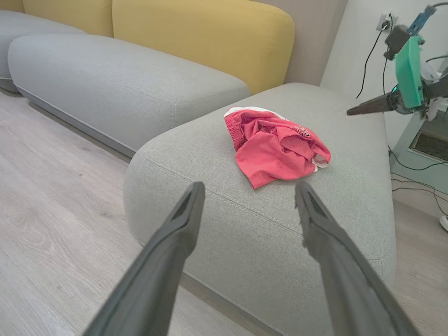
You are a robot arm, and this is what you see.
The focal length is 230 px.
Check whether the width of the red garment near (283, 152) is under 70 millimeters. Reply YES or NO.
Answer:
NO.
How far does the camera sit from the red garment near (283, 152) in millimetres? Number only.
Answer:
412
